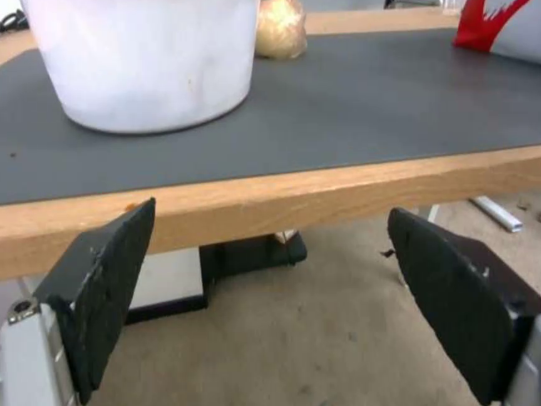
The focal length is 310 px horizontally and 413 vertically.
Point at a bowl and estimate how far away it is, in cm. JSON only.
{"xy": [148, 60], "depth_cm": 21.0}
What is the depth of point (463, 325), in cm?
8.8
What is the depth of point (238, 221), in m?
0.20
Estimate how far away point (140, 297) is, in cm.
110.8
